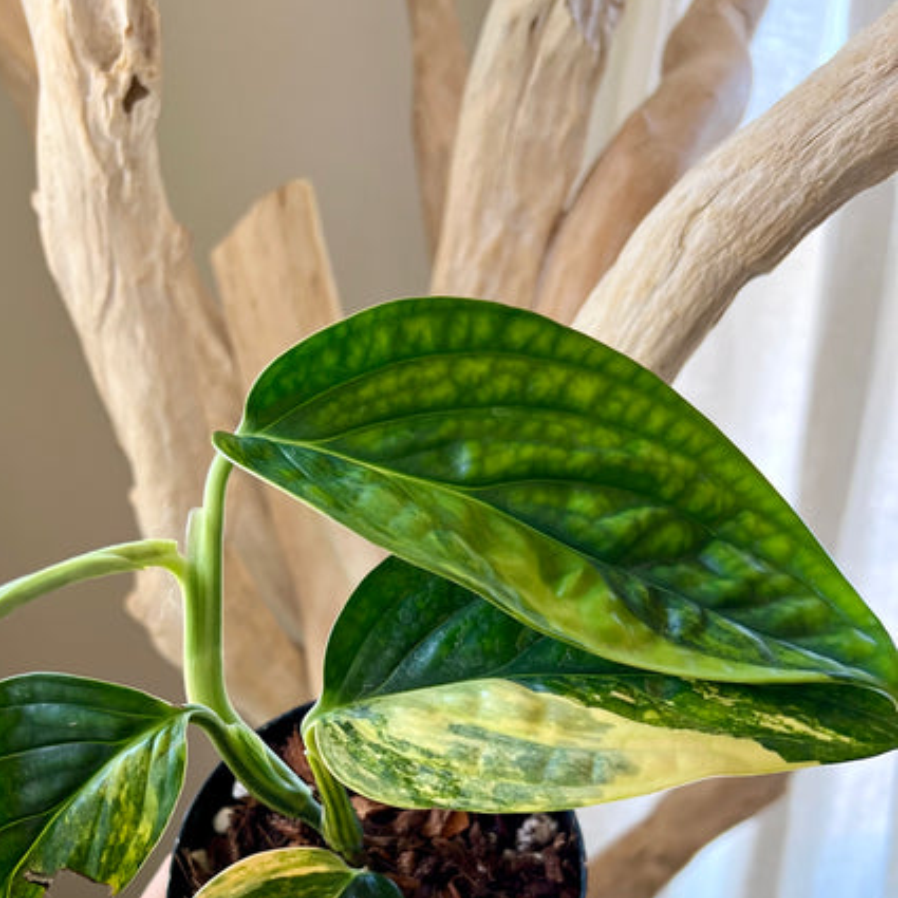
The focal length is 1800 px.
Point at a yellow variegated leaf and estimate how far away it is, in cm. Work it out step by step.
Location: (518, 749)
Endpoints: (315, 740), (784, 765)
Apparent size = sqrt((784 - 315)^2 + (765 - 740)^2) = 470 px
Physical size ≈ 10.4 cm
Depth = focal length * physical size / apparent size = 1800 * 10.4 / 470 = 39.8 cm
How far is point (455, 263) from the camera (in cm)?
62.3
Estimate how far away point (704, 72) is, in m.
0.613
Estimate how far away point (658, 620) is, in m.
0.374
